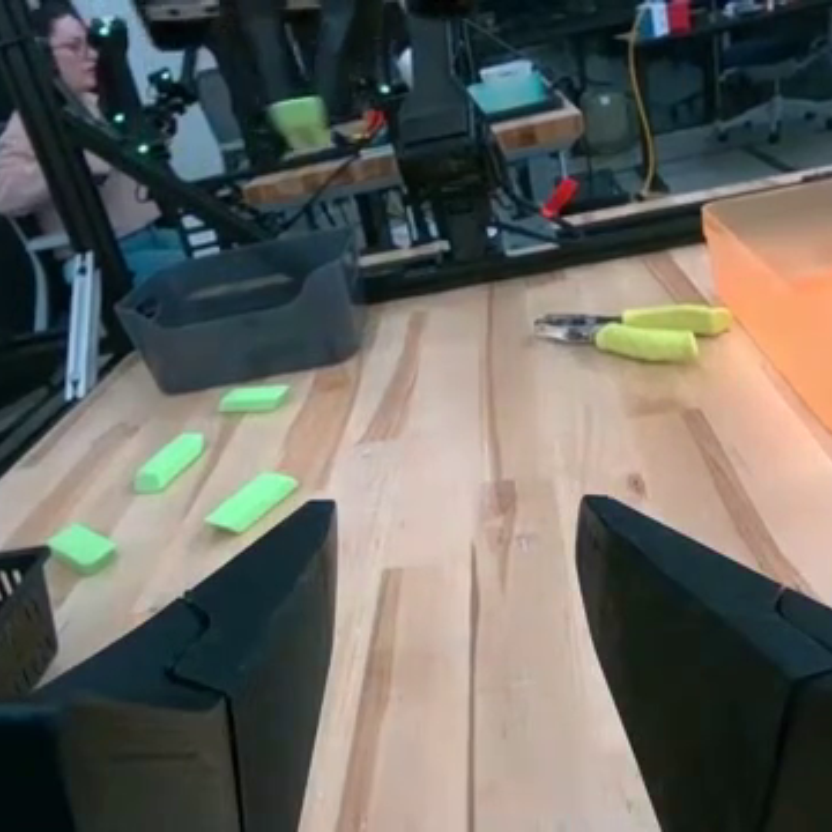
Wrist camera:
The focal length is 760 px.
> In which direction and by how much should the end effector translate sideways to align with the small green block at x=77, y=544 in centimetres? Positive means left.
19.8
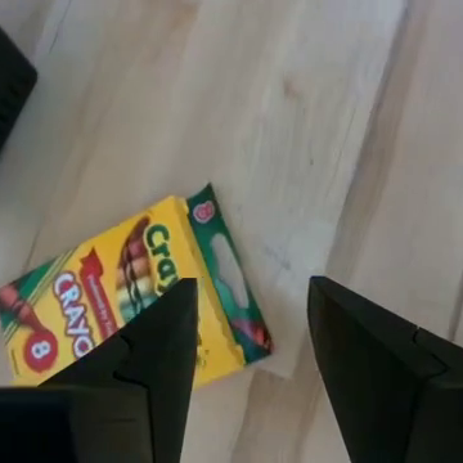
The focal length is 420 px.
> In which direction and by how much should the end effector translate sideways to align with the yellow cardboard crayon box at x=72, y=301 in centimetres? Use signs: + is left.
7.3
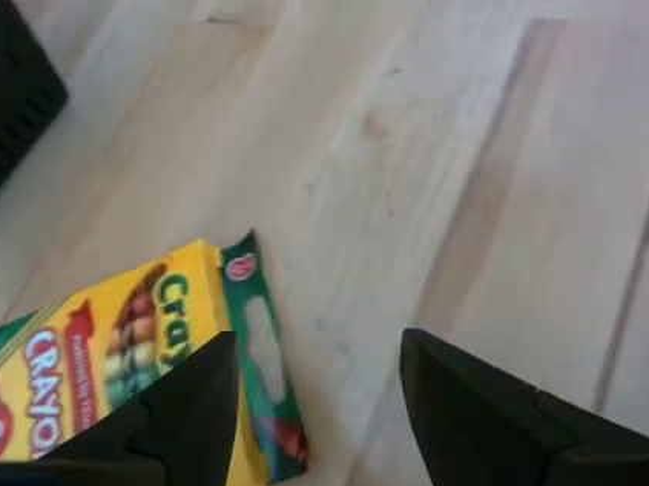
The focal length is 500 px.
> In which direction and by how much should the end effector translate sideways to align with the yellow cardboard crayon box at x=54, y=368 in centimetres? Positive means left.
7.9
